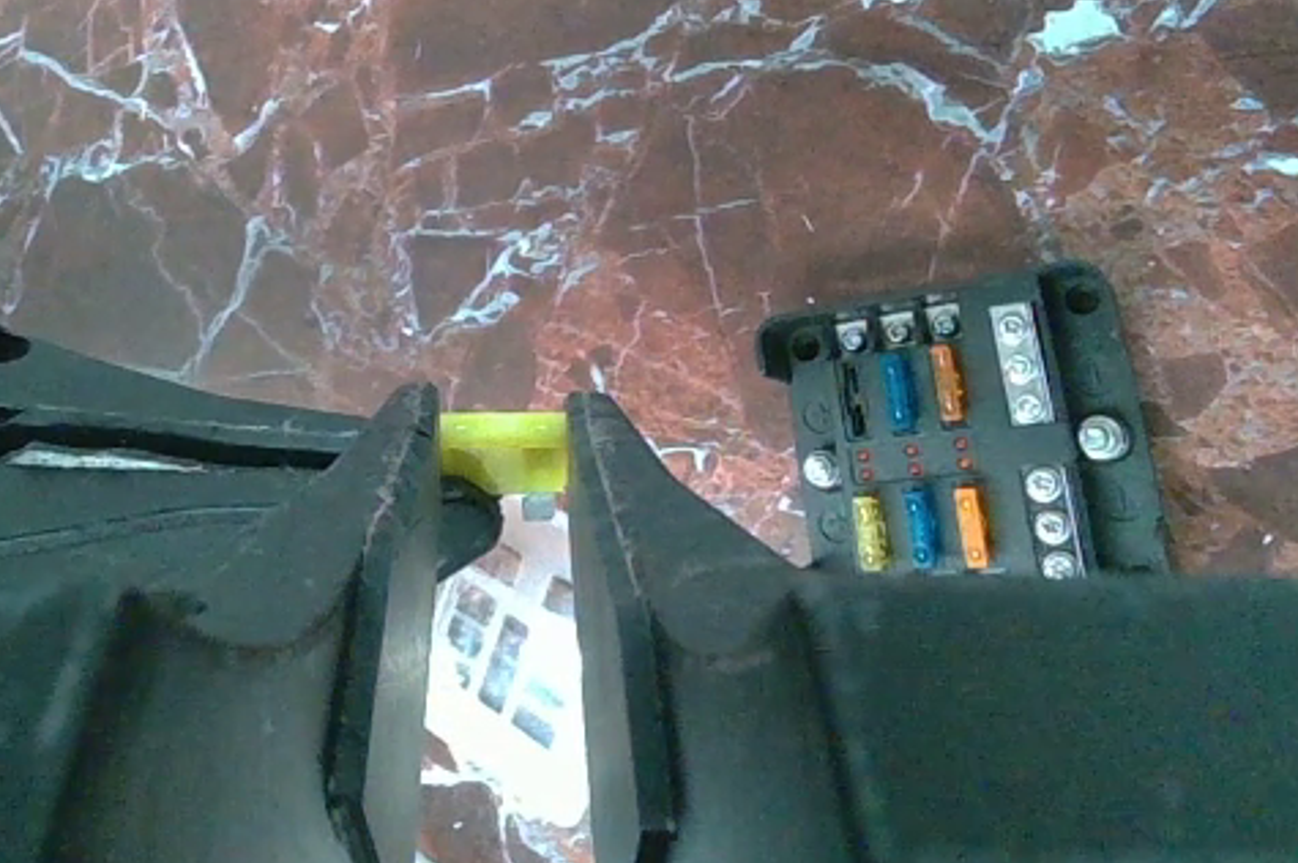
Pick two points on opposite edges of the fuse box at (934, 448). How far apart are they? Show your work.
Actual span ≈ 8.3 cm
Edges: (800, 472), (1139, 412)
Span in pixels = √((1139 − 800)² + (472 − 412)²) = 344 px
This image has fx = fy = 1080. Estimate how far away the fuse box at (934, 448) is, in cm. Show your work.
Depth = focal length × actual span / span in pixels = 1080 × 8.3 / 344 = 26.1 cm
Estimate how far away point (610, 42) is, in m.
0.369
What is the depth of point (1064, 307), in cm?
26.6
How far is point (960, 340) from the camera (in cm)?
26.8
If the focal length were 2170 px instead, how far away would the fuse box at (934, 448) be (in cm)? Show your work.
Depth = focal length × actual span / span in pixels = 2170 × 8.3 / 344 = 52.4 cm
